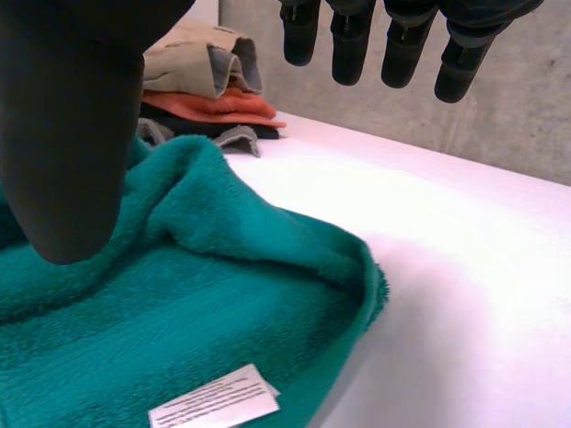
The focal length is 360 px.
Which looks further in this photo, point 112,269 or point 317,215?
point 317,215

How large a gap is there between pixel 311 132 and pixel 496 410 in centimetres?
53.2

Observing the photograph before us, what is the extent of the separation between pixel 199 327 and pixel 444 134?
1.795 feet

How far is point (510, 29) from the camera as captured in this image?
1.640 feet

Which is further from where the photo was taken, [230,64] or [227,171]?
[230,64]

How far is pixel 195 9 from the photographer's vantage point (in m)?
0.787

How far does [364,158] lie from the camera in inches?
20.44

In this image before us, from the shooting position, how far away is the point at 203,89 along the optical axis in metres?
0.450

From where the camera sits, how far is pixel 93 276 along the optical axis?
203 mm

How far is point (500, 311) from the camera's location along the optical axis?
0.745 feet

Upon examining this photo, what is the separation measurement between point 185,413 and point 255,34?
0.805m

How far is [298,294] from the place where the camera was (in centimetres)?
21.9

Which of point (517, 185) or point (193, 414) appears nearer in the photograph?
point (193, 414)

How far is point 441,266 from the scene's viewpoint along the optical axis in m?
0.270

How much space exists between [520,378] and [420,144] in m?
0.505

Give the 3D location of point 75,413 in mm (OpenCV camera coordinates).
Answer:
(-80, 76, 136)

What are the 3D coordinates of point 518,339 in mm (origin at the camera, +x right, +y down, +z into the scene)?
(132, 71, 205)

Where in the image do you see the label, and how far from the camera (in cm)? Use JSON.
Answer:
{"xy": [212, 401], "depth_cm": 14.3}
